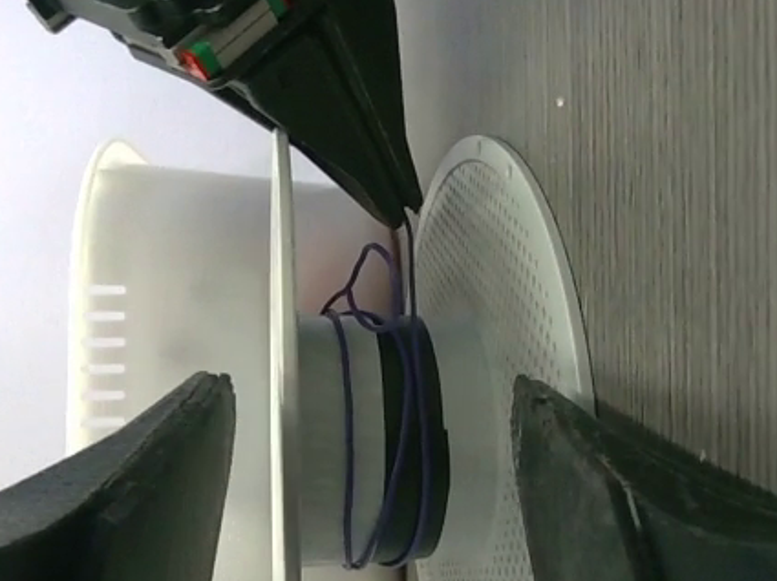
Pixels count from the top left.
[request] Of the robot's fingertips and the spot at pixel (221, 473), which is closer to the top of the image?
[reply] The robot's fingertips are closer to the top edge than the spot at pixel (221, 473).
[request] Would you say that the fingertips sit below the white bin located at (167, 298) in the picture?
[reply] Yes.
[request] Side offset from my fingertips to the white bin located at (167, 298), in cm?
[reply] That's 9.7 cm left.
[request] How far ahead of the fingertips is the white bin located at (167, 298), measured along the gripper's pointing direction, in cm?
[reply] That'd be 12.7 cm.
